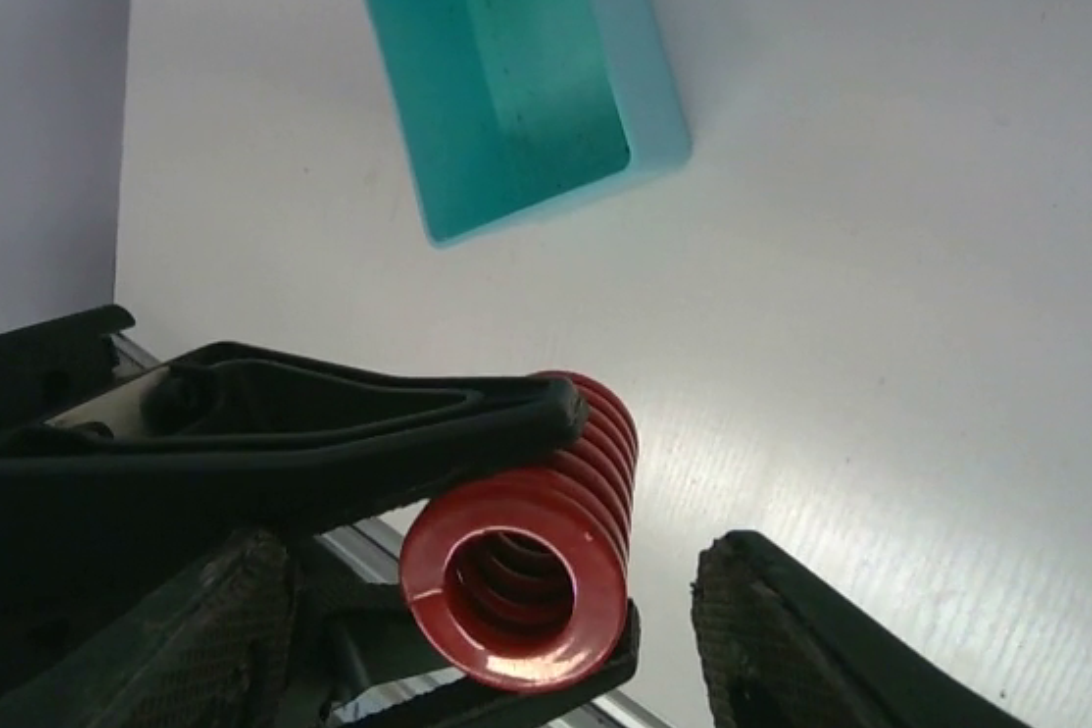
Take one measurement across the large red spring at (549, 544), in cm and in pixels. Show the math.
Real size ~ 2.5 cm
Endpoints: (484, 481), (625, 617)
Size in the image = sqrt((625 - 484)**2 + (617 - 481)**2) = 196 px
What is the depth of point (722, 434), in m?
0.344
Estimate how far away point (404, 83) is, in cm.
35.5
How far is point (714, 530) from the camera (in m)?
0.352
